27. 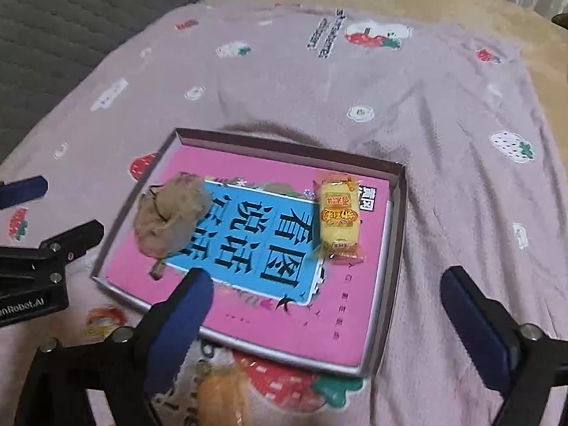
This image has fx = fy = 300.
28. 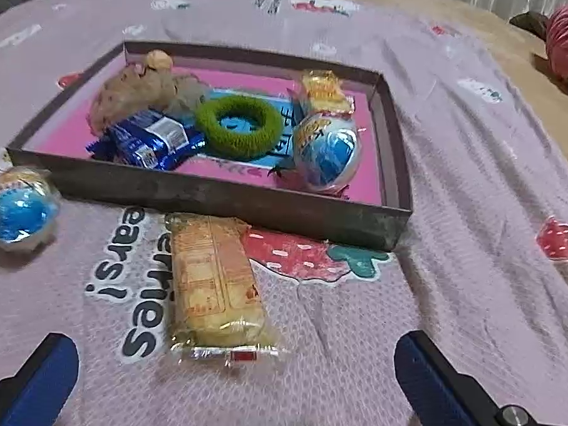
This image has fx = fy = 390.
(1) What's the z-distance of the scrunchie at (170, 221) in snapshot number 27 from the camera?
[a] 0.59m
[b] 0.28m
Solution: [b]
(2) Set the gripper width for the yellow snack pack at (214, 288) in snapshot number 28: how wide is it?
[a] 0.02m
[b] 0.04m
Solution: [b]
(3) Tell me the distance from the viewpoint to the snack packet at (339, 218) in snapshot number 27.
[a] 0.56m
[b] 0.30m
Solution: [b]
